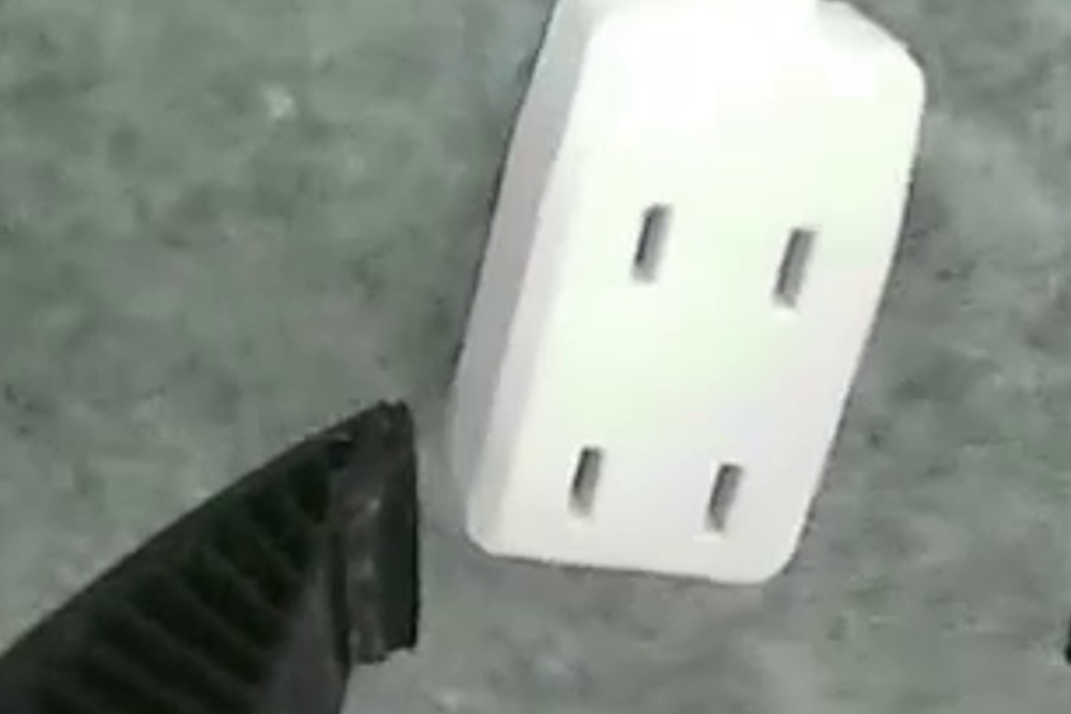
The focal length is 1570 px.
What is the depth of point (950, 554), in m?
0.167
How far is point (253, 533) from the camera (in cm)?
10.9
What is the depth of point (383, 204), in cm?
14.1
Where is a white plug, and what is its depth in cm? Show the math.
Pixel: (708, 169)
Edge pixels: (501, 198), (879, 287)
Apparent size = √((879 − 501)² + (287 − 198)²) = 388 px
Actual size ≈ 3.2 cm
Depth = focal length × actual size ÷ apparent size = 1570 × 3.2 ÷ 388 = 12.9 cm
